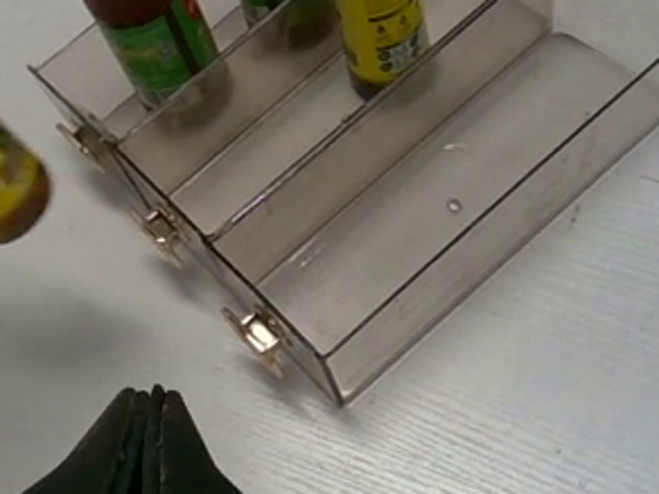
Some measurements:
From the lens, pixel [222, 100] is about 18.5 inches away.
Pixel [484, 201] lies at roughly 17.9 inches from the camera.
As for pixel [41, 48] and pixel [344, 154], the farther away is pixel [41, 48].
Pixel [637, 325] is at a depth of 16.2 inches.
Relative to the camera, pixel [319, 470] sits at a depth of 15.8 inches.
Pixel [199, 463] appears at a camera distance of 4.1 inches.
